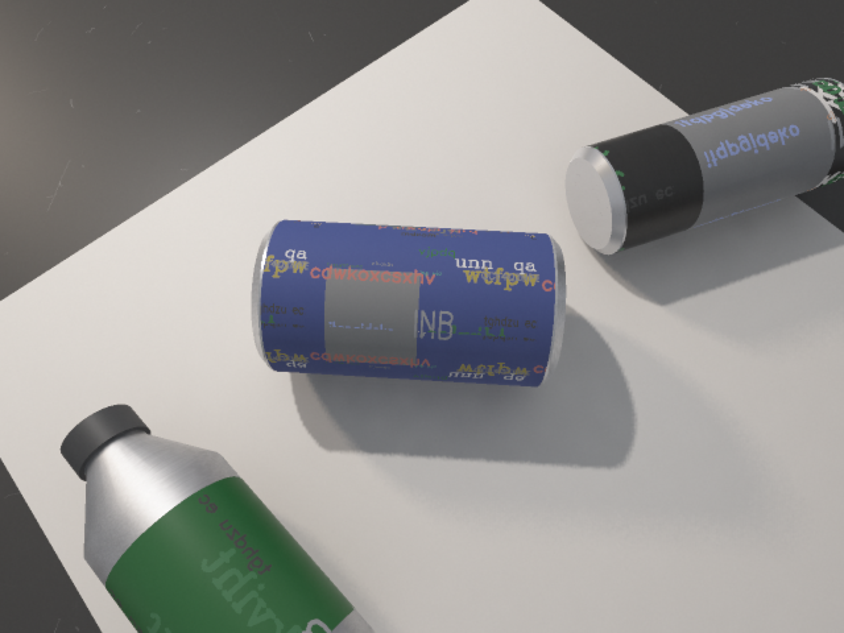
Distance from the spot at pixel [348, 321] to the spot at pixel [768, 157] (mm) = 204
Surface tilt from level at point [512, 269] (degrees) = 4
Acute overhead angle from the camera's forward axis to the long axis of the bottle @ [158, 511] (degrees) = 45
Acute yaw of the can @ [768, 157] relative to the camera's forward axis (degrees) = 71
